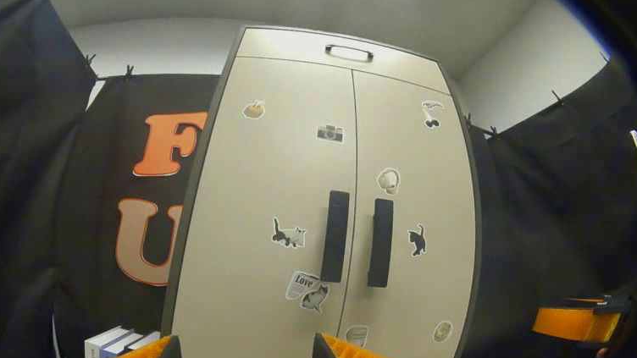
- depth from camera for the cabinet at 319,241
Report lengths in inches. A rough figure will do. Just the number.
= 16
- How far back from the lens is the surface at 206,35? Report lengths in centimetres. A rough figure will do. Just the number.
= 165
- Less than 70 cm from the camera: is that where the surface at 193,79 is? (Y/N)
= N
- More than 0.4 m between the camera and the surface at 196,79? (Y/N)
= Y
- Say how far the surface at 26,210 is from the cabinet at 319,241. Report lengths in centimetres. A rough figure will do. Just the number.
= 84
